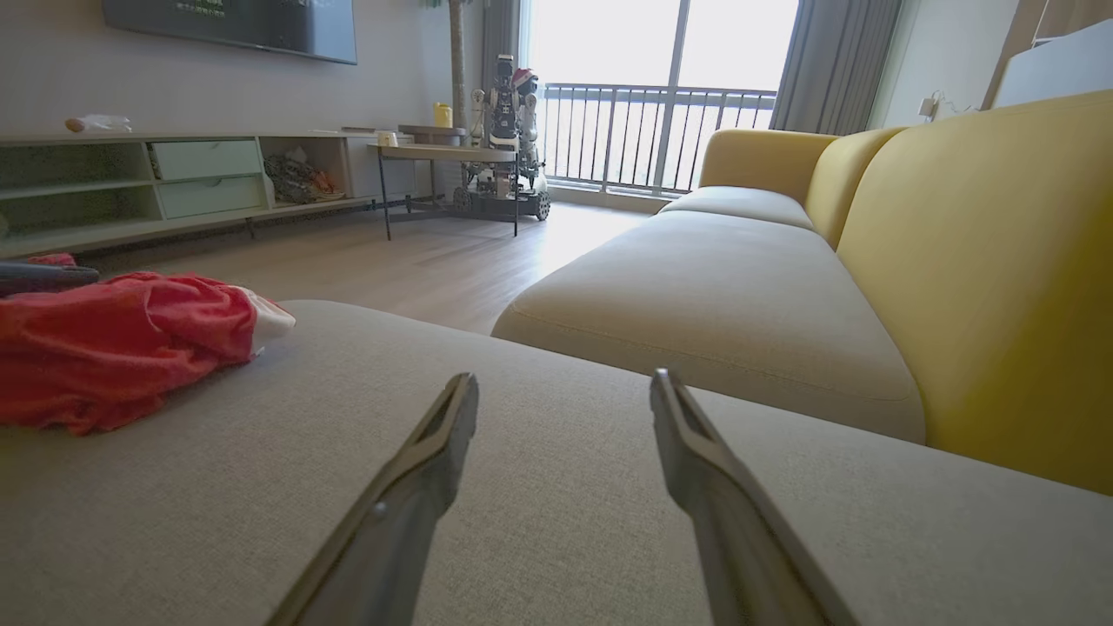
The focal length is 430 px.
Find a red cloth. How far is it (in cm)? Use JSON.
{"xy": [109, 342], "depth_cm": 26.0}
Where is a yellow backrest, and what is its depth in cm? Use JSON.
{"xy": [976, 249], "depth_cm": 50.9}
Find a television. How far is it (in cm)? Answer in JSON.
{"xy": [299, 27], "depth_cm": 223.5}
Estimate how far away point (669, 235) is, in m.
1.081
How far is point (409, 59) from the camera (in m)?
2.999
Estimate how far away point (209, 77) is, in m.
1.971
